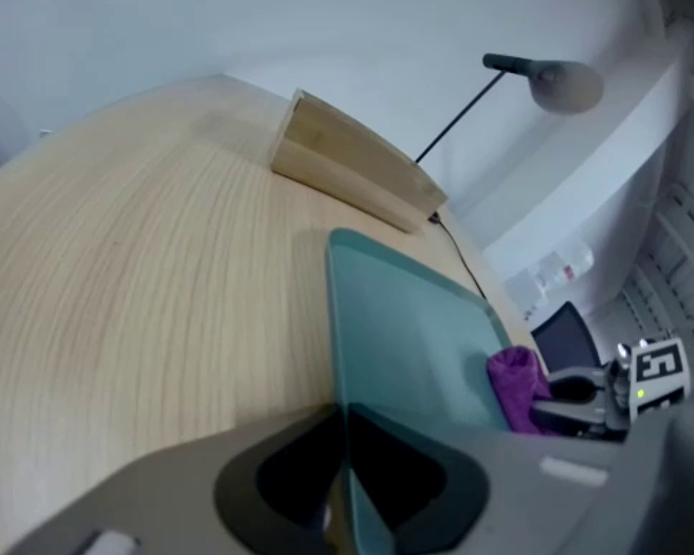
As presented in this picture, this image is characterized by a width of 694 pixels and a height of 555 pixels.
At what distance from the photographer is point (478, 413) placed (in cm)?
16.8

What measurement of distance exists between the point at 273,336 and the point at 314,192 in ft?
0.61

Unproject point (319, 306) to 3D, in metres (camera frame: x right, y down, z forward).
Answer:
(-0.018, 0.019, 0.139)

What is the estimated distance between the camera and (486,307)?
0.33 meters

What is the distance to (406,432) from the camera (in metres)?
0.08

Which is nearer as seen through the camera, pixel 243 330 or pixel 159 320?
pixel 159 320

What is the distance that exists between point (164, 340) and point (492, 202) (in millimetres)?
1269

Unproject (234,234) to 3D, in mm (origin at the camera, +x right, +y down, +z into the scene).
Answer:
(-75, -30, 133)

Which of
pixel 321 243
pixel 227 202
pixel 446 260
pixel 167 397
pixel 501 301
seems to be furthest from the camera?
pixel 501 301

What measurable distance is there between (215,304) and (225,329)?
0.01 meters

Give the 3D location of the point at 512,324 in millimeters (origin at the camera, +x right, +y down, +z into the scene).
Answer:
(364, 95, 412)

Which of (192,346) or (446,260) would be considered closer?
(192,346)

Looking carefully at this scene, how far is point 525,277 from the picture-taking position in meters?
1.20

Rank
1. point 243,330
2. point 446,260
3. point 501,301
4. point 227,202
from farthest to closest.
point 501,301 > point 446,260 > point 227,202 > point 243,330

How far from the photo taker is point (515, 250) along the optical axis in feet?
3.24

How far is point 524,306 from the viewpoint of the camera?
1244 mm

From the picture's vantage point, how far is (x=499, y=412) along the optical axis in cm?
18.2

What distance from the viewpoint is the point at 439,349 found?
193 mm

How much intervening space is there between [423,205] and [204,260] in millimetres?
278

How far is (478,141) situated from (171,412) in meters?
1.15

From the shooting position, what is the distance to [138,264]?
0.08 m

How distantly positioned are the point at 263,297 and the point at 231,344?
0.113 feet

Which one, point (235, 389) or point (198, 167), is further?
point (198, 167)
